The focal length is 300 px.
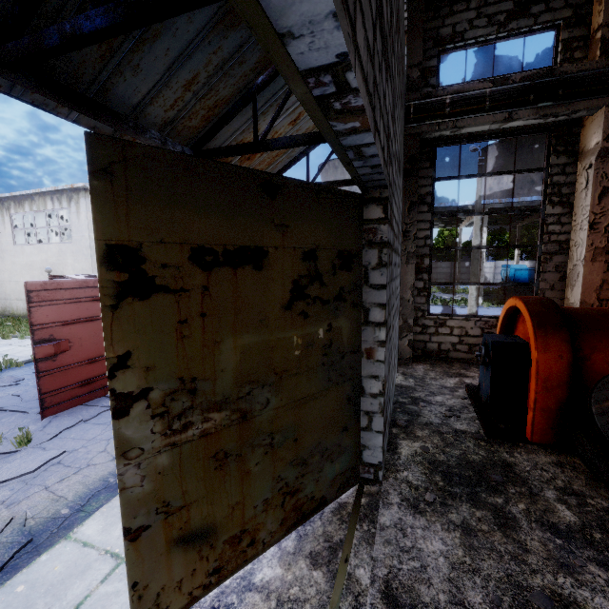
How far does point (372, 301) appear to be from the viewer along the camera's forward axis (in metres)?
3.86

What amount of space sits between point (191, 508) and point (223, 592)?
3.97ft

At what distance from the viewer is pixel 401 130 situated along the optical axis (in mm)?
6348

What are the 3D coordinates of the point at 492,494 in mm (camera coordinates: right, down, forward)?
(2519, 2545, 4082)

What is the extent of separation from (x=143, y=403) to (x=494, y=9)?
1212 centimetres

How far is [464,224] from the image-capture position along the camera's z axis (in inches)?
1293

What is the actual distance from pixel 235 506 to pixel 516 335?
19.8 feet

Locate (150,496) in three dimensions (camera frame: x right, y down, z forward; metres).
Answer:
(-1.20, 1.50, 2.39)

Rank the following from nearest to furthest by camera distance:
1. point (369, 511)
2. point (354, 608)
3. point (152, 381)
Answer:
1. point (152, 381)
2. point (354, 608)
3. point (369, 511)

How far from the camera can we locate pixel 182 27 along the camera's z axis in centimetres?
192

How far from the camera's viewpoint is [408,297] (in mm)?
8938

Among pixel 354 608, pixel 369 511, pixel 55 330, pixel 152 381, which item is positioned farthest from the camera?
pixel 55 330

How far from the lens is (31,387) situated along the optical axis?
8781 mm

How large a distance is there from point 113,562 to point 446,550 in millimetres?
3766

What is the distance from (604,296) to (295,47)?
10548 mm

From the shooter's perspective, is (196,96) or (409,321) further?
(409,321)

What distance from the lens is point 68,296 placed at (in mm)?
7184

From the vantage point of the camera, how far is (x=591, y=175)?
730 centimetres

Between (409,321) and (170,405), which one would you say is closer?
(170,405)

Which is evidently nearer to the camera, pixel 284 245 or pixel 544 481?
pixel 284 245

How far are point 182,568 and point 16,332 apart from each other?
65.5 feet

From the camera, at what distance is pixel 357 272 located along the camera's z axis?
12.4ft

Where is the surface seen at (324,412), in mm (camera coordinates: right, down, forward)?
(244, 1286, 3625)
